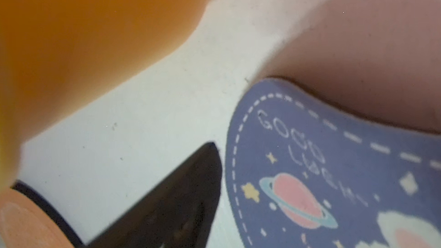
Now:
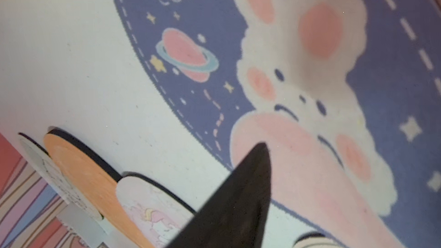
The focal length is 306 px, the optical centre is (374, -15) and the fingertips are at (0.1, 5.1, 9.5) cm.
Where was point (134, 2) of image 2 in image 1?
[258, 139]
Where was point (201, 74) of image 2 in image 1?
[308, 221]
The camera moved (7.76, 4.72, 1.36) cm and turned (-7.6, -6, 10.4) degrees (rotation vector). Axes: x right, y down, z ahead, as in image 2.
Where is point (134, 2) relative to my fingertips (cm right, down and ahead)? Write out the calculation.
Same point in image 1: (258, 139)
Lens distortion: small
With the camera's turn undone = (258, 139) rotated by (7.6, 6, -10.4) degrees = (322, 102)
Disparity in x = 322 − 134 = 188 px
Pixels from centre = 322 − 374 = -52 px
Depth = (focal length × move right − pixels from centre × move ahead) / disparity = (306 × 7.76 − (-52) × 1.36) / 188 = (2374.56 − (-70.72)) / 188 = 2445.28 / 188 = 13.0 cm
Right of the camera = (x − centre x) × depth / focal length = (134 − 374) × 13.0 / 306 = -10.2 cm
Down from the camera = (y − centre y) × depth / focal length = (2 − (-15)) × 13.0 / 306 = 0.7 cm
From the fingertips = (right, down, depth) − fingertips = (-10.2, 0.7, 13.0) − (0.1, 5.1, 9.5) = (-10.3, -4.4, 3.5) cm
If I closed now, would that point be between the fingertips? no
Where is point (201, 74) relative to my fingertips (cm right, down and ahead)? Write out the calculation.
Same point in image 1: (308, 221)
Lens distortion: small
With the camera's turn undone = (308, 221) rotated by (7.6, 6, -10.4) degrees = (381, 165)
Disparity in x = 381 − 201 = 180 px
Pixels from centre = 381 − 374 = 7 px
Depth = (focal length × move right − pixels from centre × move ahead) / disparity = (306 × 7.76 − 7 × 1.36) / 180 = (2374.56 − 9.52) / 180 = 2365.04 / 180 = 13.1 cm
Right of the camera ≈ -7.4 cm
Down from the camera ≈ 3.6 cm
From the fingertips = (right, down, depth) − fingertips = (-7.4, 3.6, 13.1) − (0.1, 5.1, 9.5) = (-7.5, -1.5, 3.6) cm
If I closed now, would that point be between the fingertips? no
